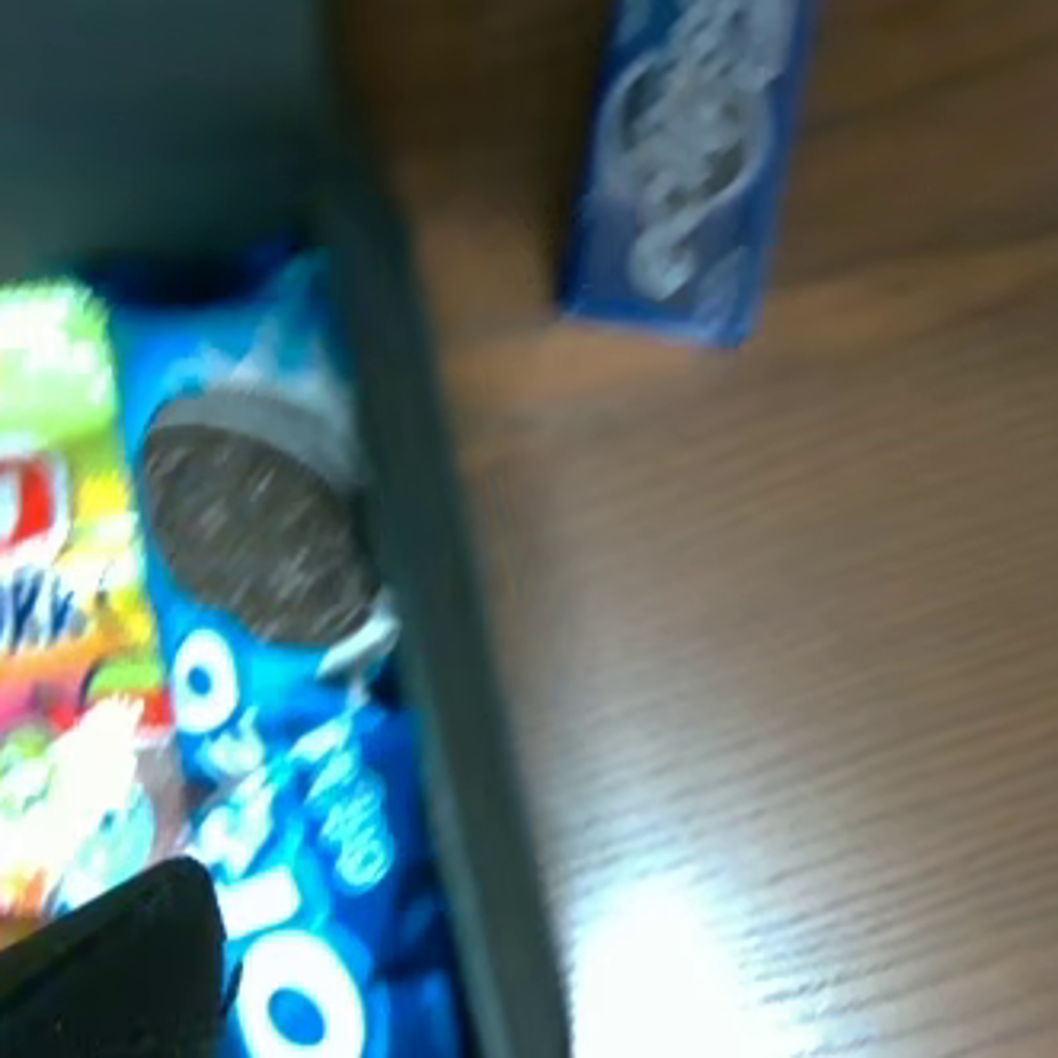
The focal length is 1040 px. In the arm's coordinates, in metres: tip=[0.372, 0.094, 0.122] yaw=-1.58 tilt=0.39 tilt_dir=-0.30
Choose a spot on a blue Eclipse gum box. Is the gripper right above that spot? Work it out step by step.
Blue Eclipse gum box: pixel (692, 139)
Where the gripper would land: (607, 683)
Gap right in the picture ≈ 0.014 m
Gap up in the picture ≈ 0.109 m
Picture right, in the arm's axes = (cos(yaw), sin(yaw)) = (cos(-1.58), sin(-1.58)) = (-0.009, -1.000)
Picture up, in the arm's axes = (-sin(yaw), cos(yaw)) = (1.000, -0.009)
Move = gap right · picture right + gap up · picture up = 0.014 · (-0.009, -1.000) + 0.109 · (1.000, -0.009) = (0.109, -0.015) m
New position = tip + move = (0.372, 0.094) + (0.109, -0.015) = (0.481, 0.079) m
Distance to move = √(0.109² + (-0.015)²) = 0.110 m
Lined up (within 0.02 m)? 0.110 ≥ 0.02, so no
